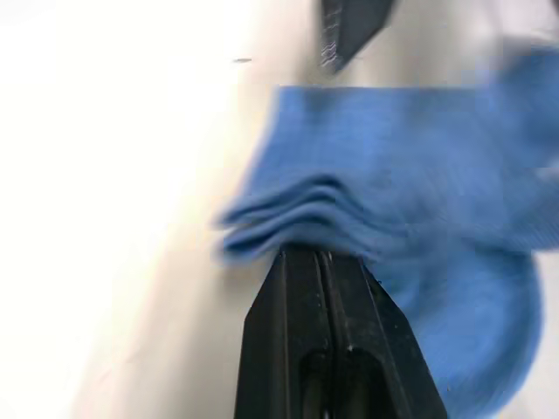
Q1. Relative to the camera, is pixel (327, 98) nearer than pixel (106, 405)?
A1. Nope

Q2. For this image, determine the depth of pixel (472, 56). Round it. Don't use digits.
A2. Seventeen centimetres

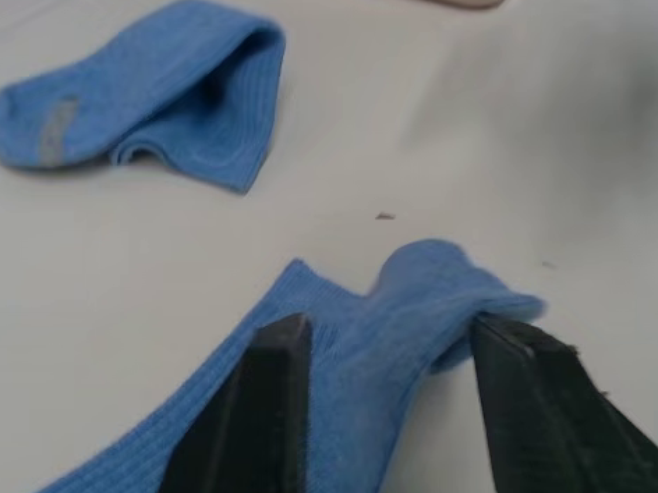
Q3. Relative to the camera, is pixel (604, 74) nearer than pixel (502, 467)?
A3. Nope

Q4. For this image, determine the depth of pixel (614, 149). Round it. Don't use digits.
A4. Twenty-four centimetres

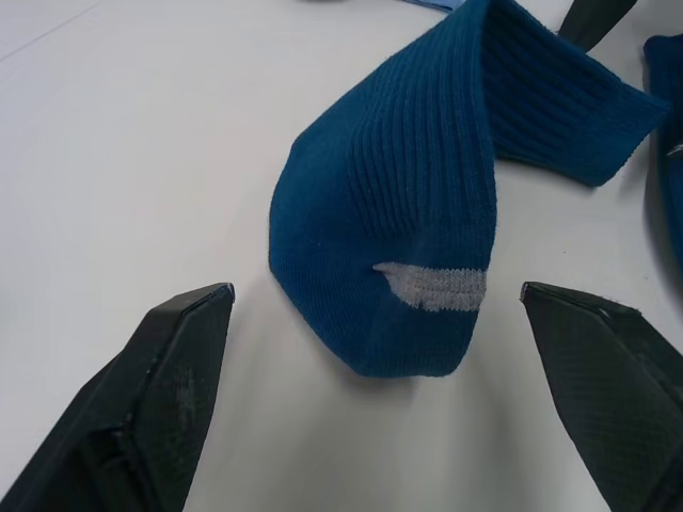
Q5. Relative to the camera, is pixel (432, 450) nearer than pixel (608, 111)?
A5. Yep

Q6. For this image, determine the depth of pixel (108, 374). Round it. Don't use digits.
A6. Six centimetres

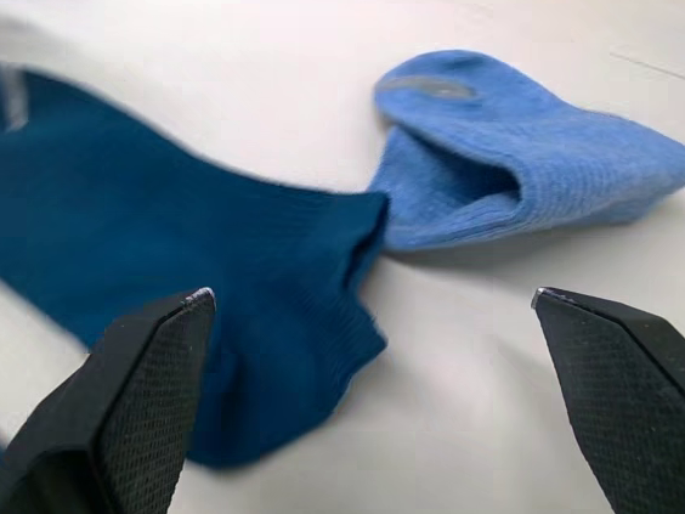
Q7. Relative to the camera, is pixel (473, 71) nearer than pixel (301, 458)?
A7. Nope

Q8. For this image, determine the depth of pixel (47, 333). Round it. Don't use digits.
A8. Fourteen centimetres

